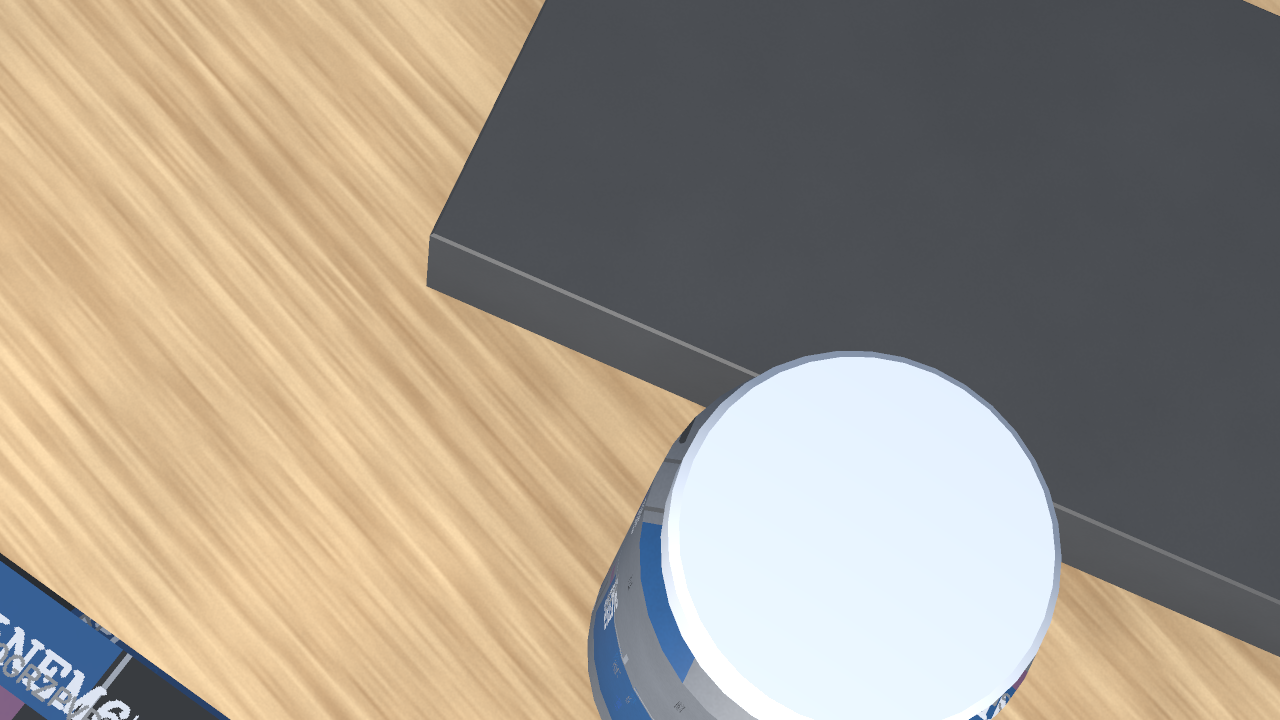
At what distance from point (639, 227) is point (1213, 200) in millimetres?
160

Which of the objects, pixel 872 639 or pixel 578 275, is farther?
pixel 578 275

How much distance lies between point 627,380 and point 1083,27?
0.16 meters

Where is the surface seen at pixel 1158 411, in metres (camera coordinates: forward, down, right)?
(0.544, 0.014, 0.137)

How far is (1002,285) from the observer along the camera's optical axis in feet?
1.80

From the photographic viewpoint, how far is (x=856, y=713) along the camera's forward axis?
0.41 meters

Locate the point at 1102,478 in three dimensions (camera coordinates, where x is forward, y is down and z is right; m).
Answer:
(0.536, 0.031, 0.121)

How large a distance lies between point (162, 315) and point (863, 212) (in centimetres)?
19.2

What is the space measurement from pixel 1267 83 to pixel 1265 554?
13.7cm

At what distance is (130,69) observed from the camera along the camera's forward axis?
1.908 feet

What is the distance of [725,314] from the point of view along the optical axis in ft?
1.76

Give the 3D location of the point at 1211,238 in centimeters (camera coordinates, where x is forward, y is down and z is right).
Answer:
(56.2, -3.3, 15.6)

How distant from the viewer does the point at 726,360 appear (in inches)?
21.01

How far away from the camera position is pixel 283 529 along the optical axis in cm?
54.6

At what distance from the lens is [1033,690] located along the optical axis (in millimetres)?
557

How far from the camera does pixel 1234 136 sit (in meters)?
0.57

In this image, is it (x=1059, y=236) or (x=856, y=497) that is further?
(x=1059, y=236)

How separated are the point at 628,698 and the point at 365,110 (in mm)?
197

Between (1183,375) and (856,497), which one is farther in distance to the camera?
(1183,375)

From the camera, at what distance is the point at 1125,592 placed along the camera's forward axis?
0.57 meters

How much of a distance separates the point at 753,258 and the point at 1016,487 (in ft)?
0.45
